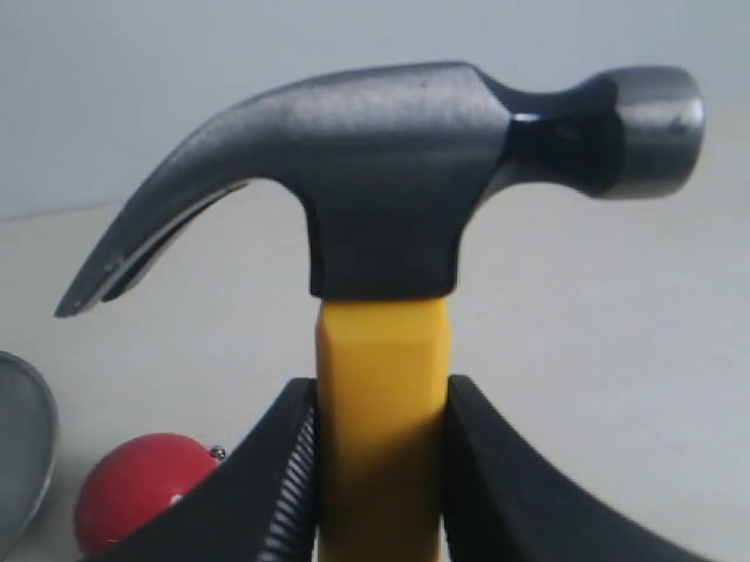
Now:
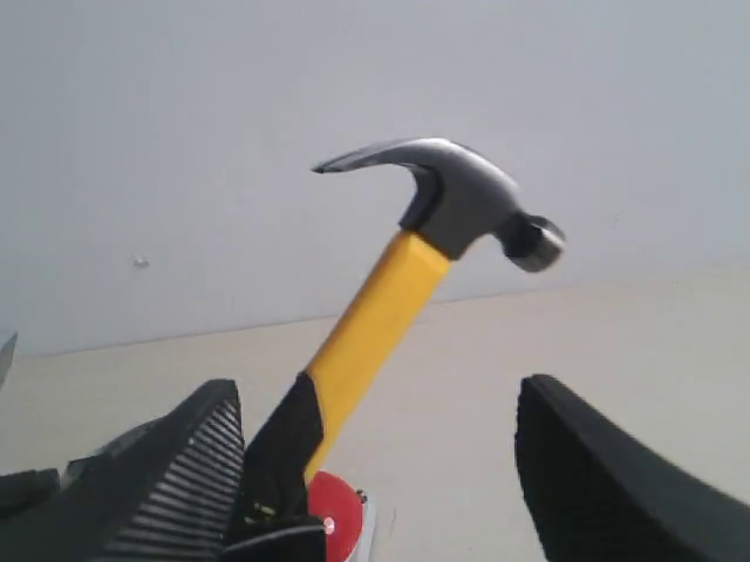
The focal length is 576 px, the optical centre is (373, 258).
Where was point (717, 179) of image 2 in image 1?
[638, 17]
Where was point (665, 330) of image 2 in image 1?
[562, 206]
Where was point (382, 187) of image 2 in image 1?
[210, 24]
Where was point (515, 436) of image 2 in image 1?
on the gripper
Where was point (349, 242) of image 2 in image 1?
[173, 103]
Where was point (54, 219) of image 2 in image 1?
out of view
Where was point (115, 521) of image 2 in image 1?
on the gripper
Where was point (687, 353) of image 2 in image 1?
[586, 233]
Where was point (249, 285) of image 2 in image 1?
[34, 163]
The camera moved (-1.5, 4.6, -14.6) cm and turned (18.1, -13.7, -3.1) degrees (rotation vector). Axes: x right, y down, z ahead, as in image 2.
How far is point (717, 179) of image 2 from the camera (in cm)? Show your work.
Match in image 1: (638, 17)
Lens distortion: small
Without the rotation = (638, 17) rotated by (-18.1, 13.7, 3.1) degrees = (808, 211)
Disparity in x = 808 − 717 = 91 px
Pixels from centre = 808 − 373 = 435 px
Depth = (focal length × move right − pixels from centre × move ahead) ÷ disparity = (576 × (-1.5) − 435 × (-14.6)) ÷ 91 = (-864 − (-6351)) ÷ 91 = 5487 ÷ 91 = 60.3 cm
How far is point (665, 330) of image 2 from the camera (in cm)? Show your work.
Match in image 1: (562, 206)
Lens distortion: small
Without the rotation = (562, 206) rotated by (-18.1, 13.7, 3.1) degrees = (737, 412)
Disparity in y = 412 − 330 = 82 px
Pixels from centre = 412 − 258 = 154 px
Depth = (focal length × move down − pixels from centre × move ahead) ÷ disparity = (576 × 4.6 − 154 × (-14.6)) ÷ 82 = (2649.6 − (-2248.4)) ÷ 82 = 4898 ÷ 82 = 59.7 cm
